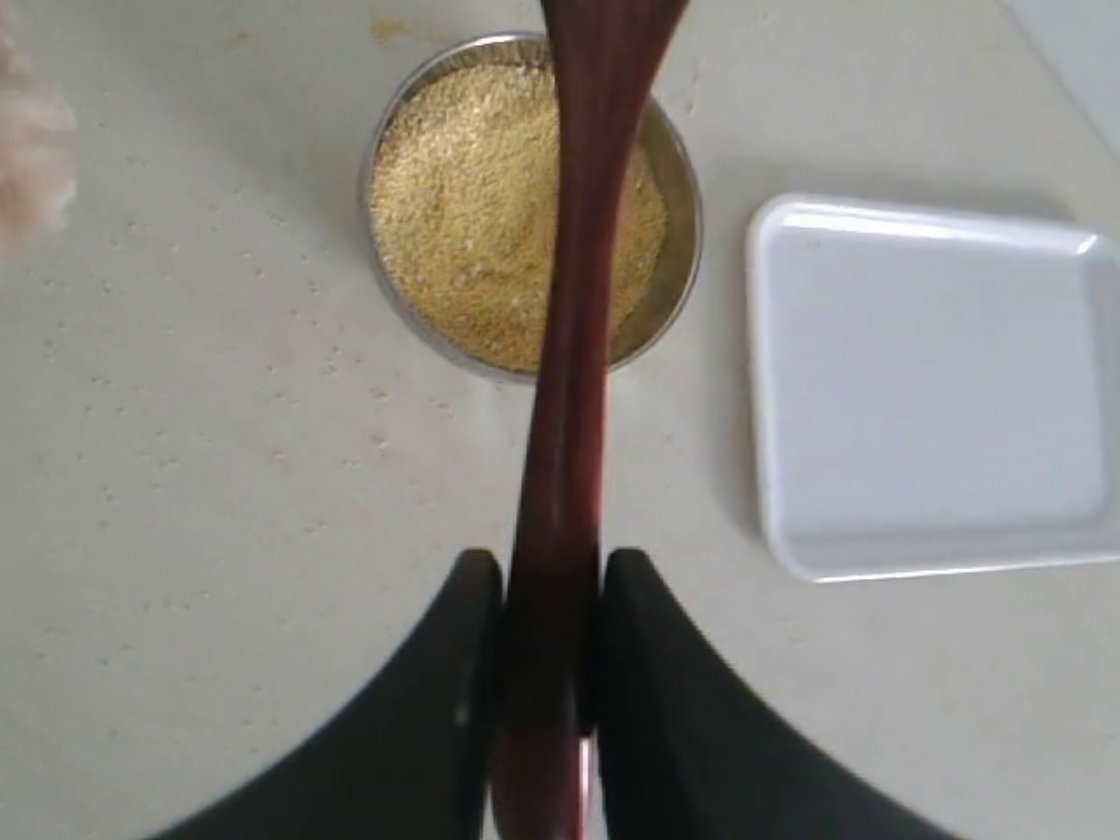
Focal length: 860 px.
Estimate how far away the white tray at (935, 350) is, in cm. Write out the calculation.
Physical span ≈ 19.5 cm
Edge pixels: (933, 210), (933, 573)
Span in pixels = 573 - 210 = 363 px
Distance from the camera = focal length × physical span / span in pixels = 860 × 19.5 / 363 = 46.2 cm
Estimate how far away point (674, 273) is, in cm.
36.1
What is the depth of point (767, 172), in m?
0.45
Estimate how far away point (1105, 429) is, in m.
0.51
